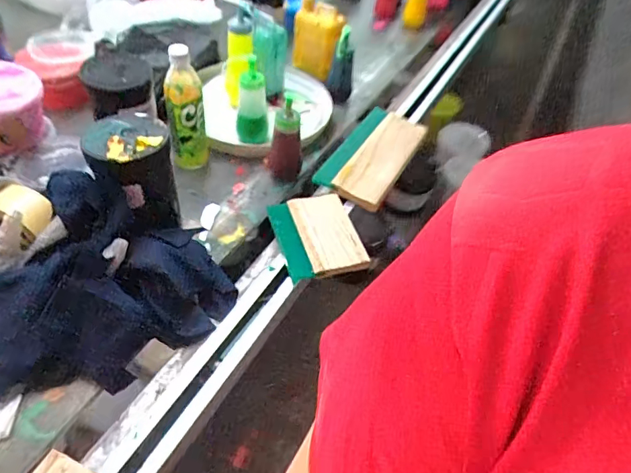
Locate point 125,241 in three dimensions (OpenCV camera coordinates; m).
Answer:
(-0.240, 0.006, 0.592)

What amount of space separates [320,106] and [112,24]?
52.8cm

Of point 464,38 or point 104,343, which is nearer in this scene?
point 104,343

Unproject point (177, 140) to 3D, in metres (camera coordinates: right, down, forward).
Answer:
(-0.228, -0.160, 0.774)

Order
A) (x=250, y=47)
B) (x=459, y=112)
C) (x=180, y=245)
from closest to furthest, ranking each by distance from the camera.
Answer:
(x=180, y=245) < (x=250, y=47) < (x=459, y=112)

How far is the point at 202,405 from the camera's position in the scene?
558 mm

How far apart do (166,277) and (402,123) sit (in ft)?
1.770

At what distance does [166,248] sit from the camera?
0.612 meters

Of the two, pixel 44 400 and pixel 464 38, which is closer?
pixel 44 400

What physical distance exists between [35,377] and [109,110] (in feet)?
1.317

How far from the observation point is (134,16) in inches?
41.79

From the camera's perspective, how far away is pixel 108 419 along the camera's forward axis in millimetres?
910

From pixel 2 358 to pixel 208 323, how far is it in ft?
0.772

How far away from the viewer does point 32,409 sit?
0.525 metres

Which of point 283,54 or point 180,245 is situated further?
point 283,54

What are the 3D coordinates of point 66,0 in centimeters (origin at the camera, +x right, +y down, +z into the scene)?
(-54.7, -51.9, 102.6)

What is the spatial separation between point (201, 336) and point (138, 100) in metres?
0.382

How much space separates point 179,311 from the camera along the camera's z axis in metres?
0.607

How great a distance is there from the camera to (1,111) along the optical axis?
0.628m

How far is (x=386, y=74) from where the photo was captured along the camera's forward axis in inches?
46.91

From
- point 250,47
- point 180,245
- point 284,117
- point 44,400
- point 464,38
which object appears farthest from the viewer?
point 464,38

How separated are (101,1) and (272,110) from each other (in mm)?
499

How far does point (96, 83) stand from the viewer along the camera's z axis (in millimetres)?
702
